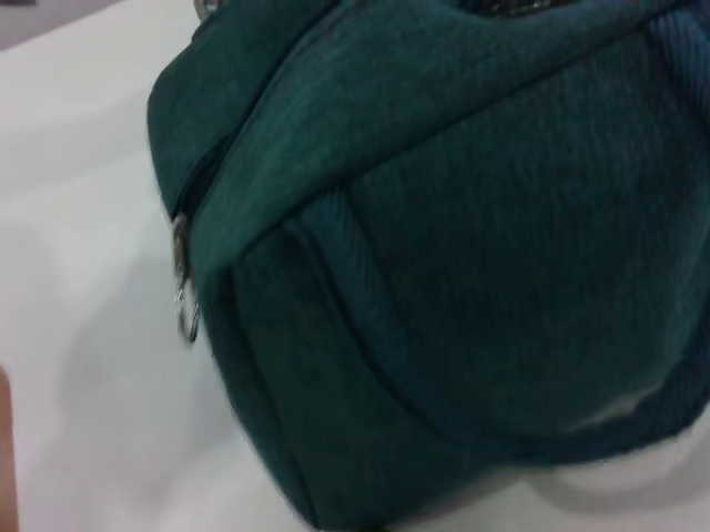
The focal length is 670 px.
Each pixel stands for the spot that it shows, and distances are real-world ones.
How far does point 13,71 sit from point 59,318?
350 mm

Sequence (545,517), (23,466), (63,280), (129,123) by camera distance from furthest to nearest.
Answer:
(129,123)
(63,280)
(23,466)
(545,517)

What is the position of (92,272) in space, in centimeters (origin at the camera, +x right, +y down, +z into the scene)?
(-18.5, 0.2, 46.3)

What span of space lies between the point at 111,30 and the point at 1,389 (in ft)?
1.36

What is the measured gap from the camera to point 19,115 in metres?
0.61

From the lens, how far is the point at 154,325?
42.2cm

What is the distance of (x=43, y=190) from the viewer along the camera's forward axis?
533mm

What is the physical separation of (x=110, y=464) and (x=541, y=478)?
22.6 cm

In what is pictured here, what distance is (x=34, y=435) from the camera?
388 millimetres

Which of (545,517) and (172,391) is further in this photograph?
(172,391)

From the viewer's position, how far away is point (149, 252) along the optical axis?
465 millimetres

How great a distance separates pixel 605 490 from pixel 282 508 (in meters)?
0.15

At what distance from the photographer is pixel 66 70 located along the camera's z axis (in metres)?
0.65

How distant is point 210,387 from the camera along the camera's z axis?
385mm

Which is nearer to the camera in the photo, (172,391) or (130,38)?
(172,391)

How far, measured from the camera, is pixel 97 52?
0.66 meters

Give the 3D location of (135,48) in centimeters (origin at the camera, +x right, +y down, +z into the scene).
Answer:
(-21.7, -21.2, 65.0)
